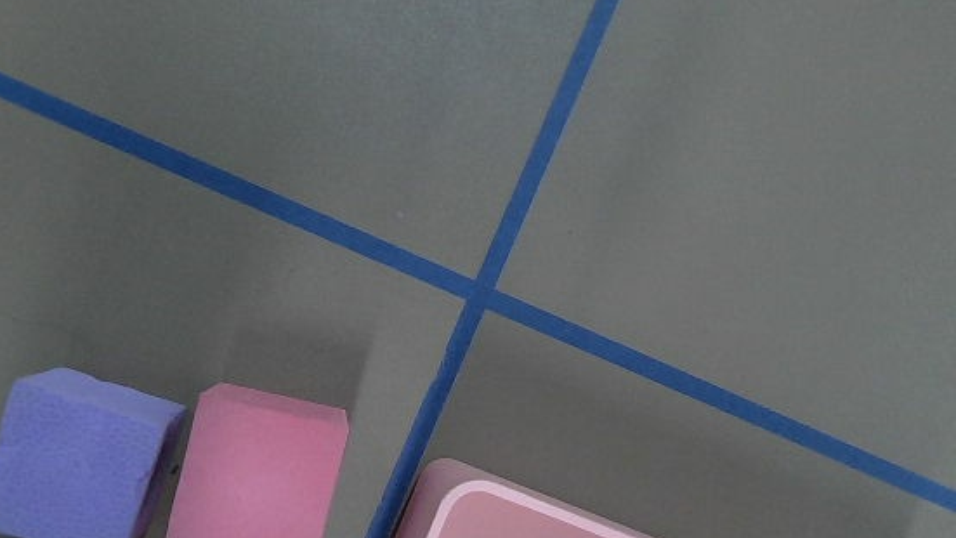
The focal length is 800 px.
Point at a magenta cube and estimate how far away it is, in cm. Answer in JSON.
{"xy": [259, 474], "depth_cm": 31.4}
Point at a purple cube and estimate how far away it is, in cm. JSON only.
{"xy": [75, 471], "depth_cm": 30.6}
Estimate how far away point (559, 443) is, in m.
0.386
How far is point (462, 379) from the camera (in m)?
0.378
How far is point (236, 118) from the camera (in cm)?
35.8
